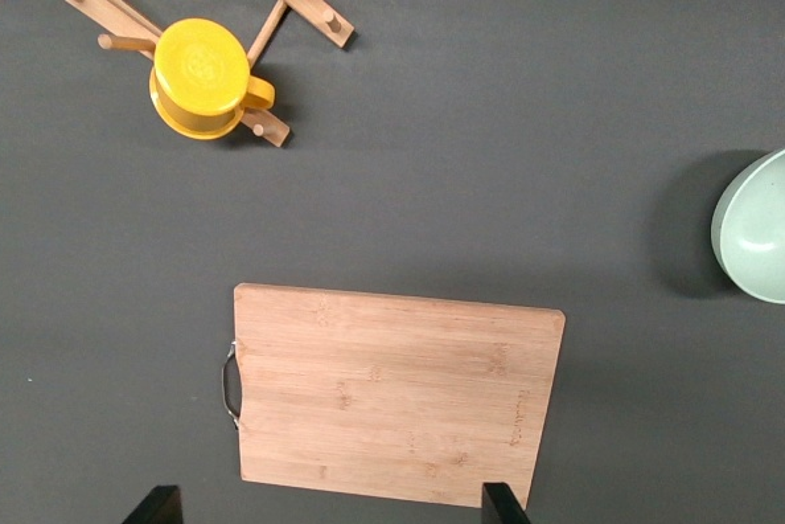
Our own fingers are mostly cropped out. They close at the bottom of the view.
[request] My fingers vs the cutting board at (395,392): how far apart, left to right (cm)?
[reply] From here, 4.1 cm right.
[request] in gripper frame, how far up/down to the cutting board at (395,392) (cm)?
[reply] The gripper should go 4.3 cm down.
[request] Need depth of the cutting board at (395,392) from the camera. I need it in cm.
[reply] I'd say 54.0 cm.
